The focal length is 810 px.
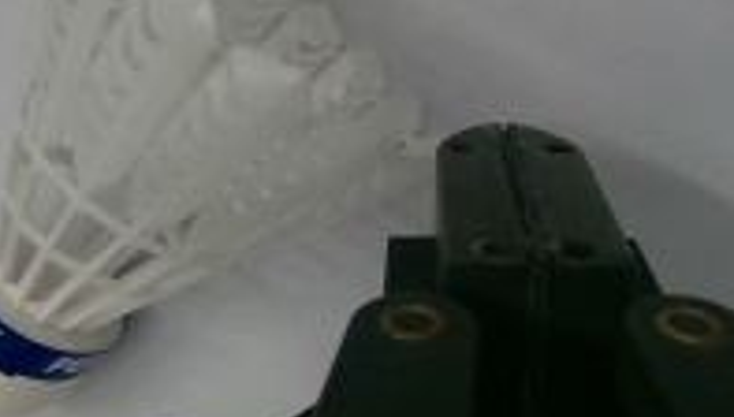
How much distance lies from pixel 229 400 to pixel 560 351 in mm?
69

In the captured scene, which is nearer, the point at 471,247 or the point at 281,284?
the point at 471,247

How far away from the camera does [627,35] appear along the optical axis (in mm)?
126

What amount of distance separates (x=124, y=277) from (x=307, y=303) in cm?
2.8

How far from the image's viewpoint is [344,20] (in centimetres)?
13.9

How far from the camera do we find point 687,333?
0.067 metres

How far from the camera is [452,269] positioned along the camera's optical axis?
75 millimetres

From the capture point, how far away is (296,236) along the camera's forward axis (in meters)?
0.129

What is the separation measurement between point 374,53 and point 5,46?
73mm

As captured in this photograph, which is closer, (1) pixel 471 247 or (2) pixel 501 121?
(1) pixel 471 247

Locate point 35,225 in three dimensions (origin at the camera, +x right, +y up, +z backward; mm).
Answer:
(-42, -2, -106)

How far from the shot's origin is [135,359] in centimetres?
13.4

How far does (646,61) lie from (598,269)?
0.209ft

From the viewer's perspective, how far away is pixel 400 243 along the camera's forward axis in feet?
0.304

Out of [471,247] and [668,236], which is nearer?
[471,247]

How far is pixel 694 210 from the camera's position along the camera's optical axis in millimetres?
117

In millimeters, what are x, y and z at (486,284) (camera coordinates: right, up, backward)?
(11, -7, -75)
